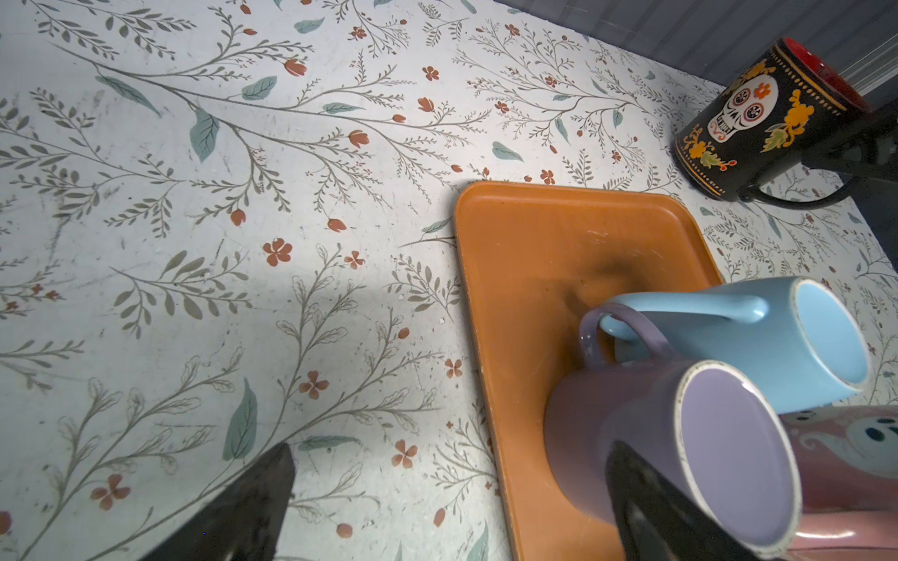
Prompt: Which side of the blue mug at pixel (778, 328) do I nudge, right or left, so it ends up closer to the middle of the image?
(a) left (b) right
Response: b

Prompt: Would the purple mug at pixel (687, 410) have a bigger row number than the black mug at pixel (790, 102) in an image array where row 0 is the top?
(a) yes (b) no
Response: a

Prompt: If the camera were focused on the blue mug at pixel (778, 328), would switching to the black mug at pixel (790, 102) mean focusing farther away?
(a) no (b) yes
Response: b

Prompt: A robot must reject the incorrect claim about distance to the camera. Which does it reject: the black mug at pixel (790, 102) is nearer or the purple mug at pixel (687, 410) is nearer?
(a) the purple mug is nearer (b) the black mug is nearer
Response: b

Prompt: If the robot collected items in top-down order as shown in the photo, which of the blue mug at pixel (778, 328) or the black mug at pixel (790, 102) would be collected later?
(a) the black mug (b) the blue mug
Response: b

